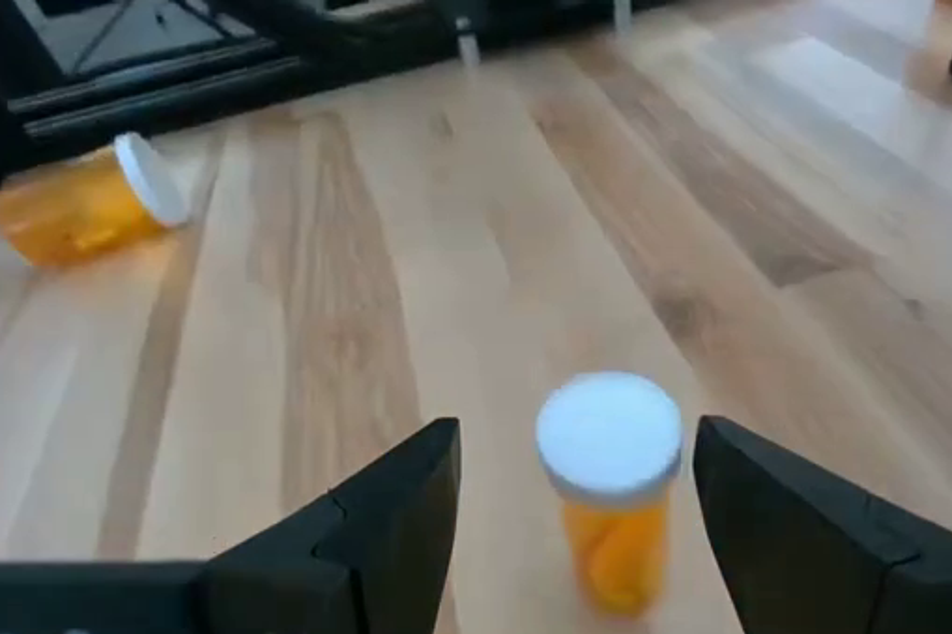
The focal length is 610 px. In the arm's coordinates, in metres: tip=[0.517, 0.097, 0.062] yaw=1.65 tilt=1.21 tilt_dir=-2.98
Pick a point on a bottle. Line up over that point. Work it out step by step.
Bottle: at (610, 490)
Where the gripper would land: (581, 442)
Gap right in the image ≈ 0.004 m
Gap up in the image ≈ -0.010 m
Image right, in the arm's axes = (cos(yaw), sin(yaw)) = (cos(1.65), sin(1.65)) = (-0.079, 0.997)
Image up, in the arm's axes = (-sin(yaw), cos(yaw)) = (-0.997, -0.079)
Move = gap right × image right + gap up × image up = 0.004 × (-0.079, 0.997) + (-0.010) × (-0.997, -0.079) = (0.010, 0.005) m
Goal = tip + move = (0.517, 0.097) + (0.010, 0.005) = (0.527, 0.102) m
Distance to move = √(0.010² + 0.005²) = 0.011 m
Lined up already (within 0.02 m)? 0.011 < 0.02, so yes
